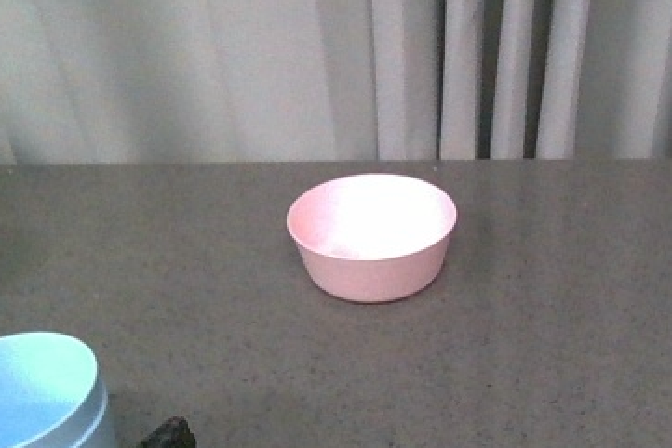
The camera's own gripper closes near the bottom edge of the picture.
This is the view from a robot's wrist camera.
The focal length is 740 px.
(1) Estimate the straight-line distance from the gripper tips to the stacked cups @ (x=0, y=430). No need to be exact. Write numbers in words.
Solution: thirty-three centimetres
